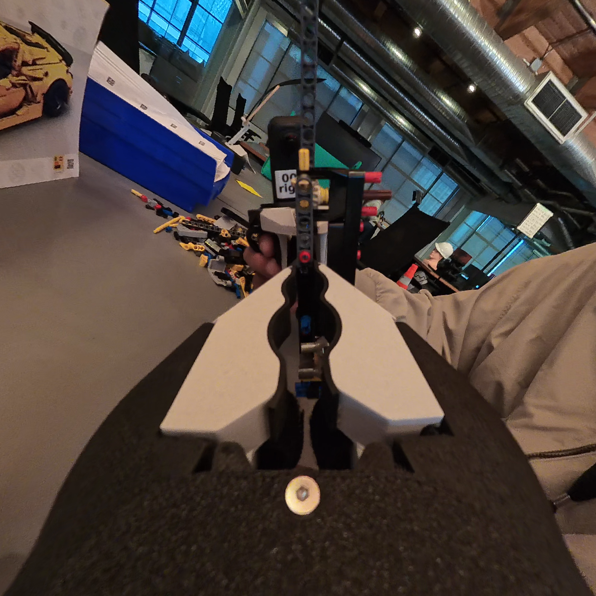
Of the two, the grey table seen at (58, 323) and the yellow car seen at (13, 73), which one is farther back? Tell me briefly. The yellow car is farther.
How do the beige sleeve seen at (523, 341) and the blue bin seen at (144, 137) compare, which is closer to the camera? Tell me briefly. The beige sleeve is the nearer one.
Which has the lower depth value, the long holed beam seen at (307, 100) or the point at (71, 136)? Reply in plain English. The long holed beam seen at (307, 100), by the look of it.
distance the yellow car seen at (13, 73) and the grey table seen at (58, 323)
I need it in mm. Tell me briefly. I'd say 223mm.
Between the point at (3, 442) and the point at (548, 355), what's closest to the camera? Tell me briefly. The closer one is the point at (3, 442).
Tell me the distance from the camera to the point at (260, 412). I need it in mm. Tell me briefly. 69mm or so.
How far is the beige sleeve seen at (523, 341) to the blue bin seen at (144, 137) (mm)? Tell me briefly. approx 608mm
the point at (307, 68) or the point at (327, 442) nearer to camera
Tell me briefly. Should be the point at (307, 68).
